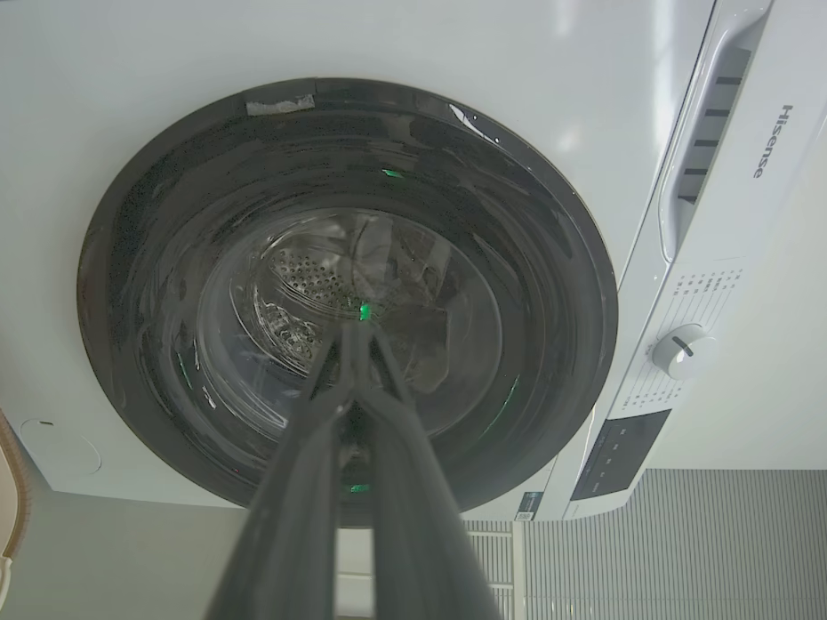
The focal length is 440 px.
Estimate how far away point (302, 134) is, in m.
0.32
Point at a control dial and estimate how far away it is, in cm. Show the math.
Location: (686, 350)
Edge pixels: (666, 371), (704, 333)
Span in the image = √((704 − 666)² + (371 − 333)²) = 54 px
True span ≈ 5.6 cm
Depth = focal length × true span ÷ span in the image = 440 × 5.6 ÷ 54 = 45.6 cm
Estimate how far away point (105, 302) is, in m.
0.40
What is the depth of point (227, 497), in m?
0.51
